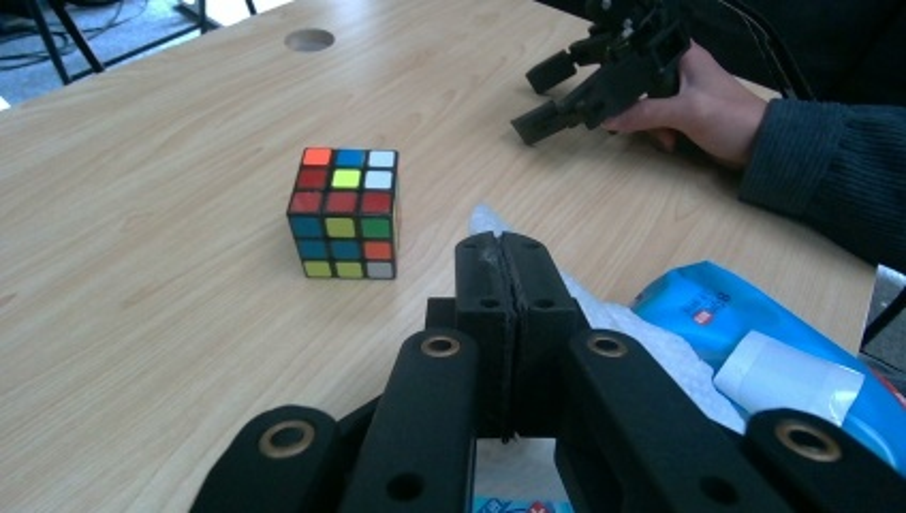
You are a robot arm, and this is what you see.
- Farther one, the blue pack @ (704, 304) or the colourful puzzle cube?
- the colourful puzzle cube
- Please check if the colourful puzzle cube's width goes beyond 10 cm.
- no
